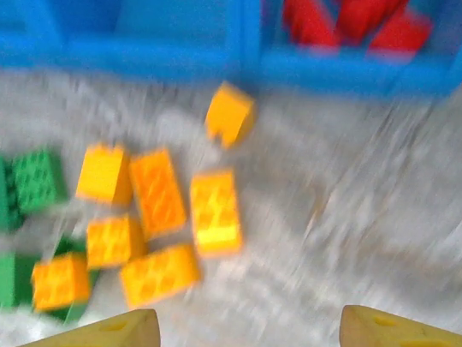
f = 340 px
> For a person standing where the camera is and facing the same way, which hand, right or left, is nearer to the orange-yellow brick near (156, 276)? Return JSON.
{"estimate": "left"}
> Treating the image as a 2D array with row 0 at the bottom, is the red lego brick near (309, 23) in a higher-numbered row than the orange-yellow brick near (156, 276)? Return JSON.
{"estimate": "yes"}
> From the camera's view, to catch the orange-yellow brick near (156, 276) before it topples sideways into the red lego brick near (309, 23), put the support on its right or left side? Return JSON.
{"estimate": "right"}
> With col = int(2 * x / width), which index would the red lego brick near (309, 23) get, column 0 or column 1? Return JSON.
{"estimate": "column 1"}
